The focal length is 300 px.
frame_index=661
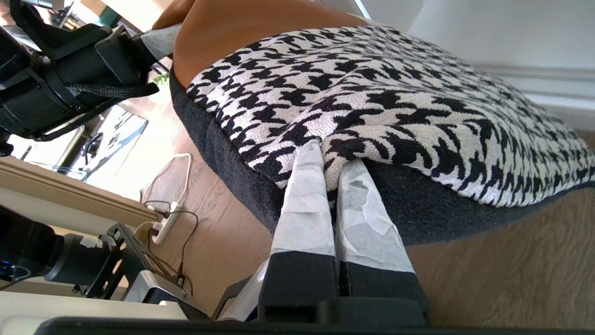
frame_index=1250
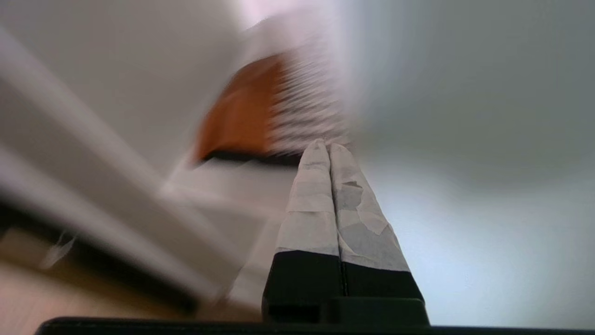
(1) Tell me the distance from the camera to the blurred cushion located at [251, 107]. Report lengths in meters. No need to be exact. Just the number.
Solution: 0.5
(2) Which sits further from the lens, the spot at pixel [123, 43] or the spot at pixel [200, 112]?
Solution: spot at pixel [200, 112]
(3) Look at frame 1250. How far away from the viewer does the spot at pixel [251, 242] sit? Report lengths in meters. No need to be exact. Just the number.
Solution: 1.0
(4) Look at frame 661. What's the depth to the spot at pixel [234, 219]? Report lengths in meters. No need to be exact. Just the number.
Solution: 1.5
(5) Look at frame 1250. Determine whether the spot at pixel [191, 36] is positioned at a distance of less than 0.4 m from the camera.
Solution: No
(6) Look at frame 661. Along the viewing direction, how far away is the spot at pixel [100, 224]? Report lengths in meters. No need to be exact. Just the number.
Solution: 1.8
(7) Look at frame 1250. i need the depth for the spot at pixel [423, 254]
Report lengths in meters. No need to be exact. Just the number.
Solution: 0.4
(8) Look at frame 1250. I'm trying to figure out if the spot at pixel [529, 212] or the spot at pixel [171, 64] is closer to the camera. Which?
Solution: spot at pixel [529, 212]
